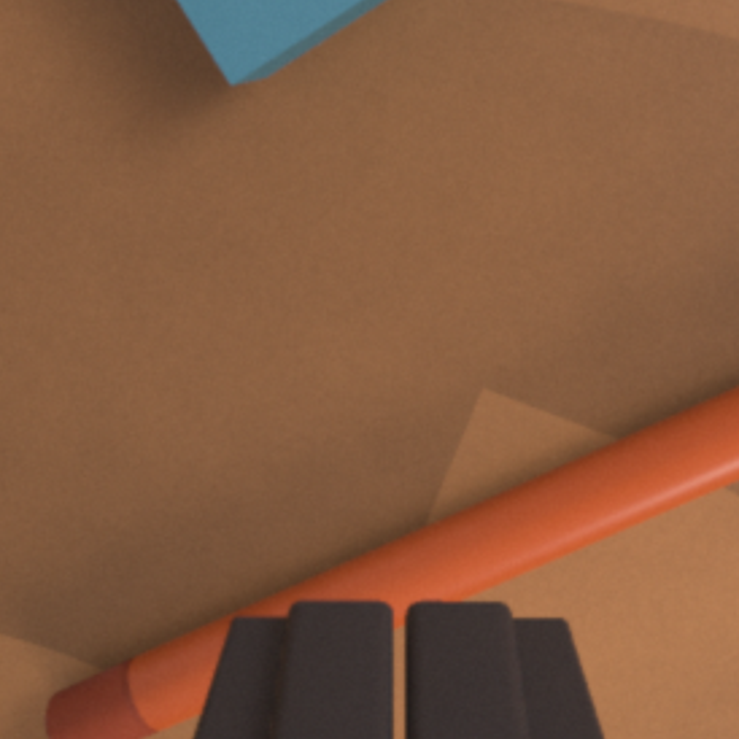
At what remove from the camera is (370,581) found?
16.2cm

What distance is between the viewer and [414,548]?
6.37 inches

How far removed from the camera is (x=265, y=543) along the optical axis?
0.173 m

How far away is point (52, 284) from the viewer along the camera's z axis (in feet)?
0.553

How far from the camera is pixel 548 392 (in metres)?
0.162

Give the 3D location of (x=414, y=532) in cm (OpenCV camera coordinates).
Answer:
(0.5, 1.9, 16.5)

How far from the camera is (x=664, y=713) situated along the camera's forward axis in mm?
170

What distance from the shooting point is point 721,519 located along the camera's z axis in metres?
0.163

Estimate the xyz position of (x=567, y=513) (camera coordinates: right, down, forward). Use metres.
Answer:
(0.022, 0.016, 0.156)

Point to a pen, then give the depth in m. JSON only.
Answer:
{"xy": [581, 500], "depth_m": 0.155}

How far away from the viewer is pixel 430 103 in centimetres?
15.6
